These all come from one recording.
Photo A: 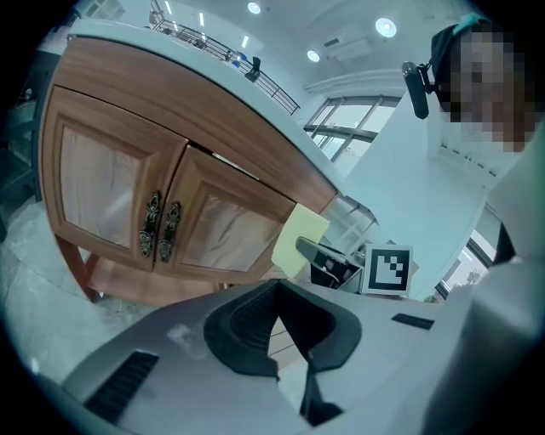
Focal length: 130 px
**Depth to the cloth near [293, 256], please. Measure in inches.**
Looking through the camera, the cloth near [293, 256] is about 9.8 in away.

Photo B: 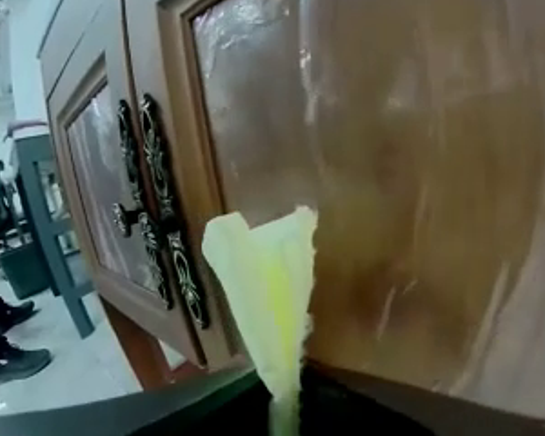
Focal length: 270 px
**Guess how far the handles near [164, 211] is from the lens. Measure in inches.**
Judging by eye, the handles near [164, 211] are 5.9 in from the camera.

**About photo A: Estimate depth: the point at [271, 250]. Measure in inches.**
The distance from the camera to the point at [271, 250] is 12.1 in.

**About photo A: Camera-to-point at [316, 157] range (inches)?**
The image puts the point at [316, 157] at a depth of 7.5 in.

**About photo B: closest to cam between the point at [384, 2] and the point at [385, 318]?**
Weighing the point at [384, 2] against the point at [385, 318] for camera distance, the nearer is the point at [384, 2].

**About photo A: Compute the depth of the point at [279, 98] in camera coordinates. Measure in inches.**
In camera coordinates, the point at [279, 98] has a depth of 166.2 in.

